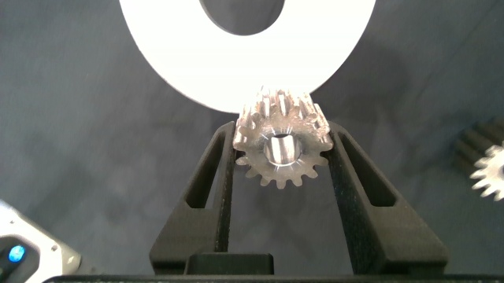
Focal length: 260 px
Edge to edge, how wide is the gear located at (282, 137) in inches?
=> The gear located at (282, 137): about 1.6 inches.
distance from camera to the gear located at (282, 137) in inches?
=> 4.3 inches from the camera.
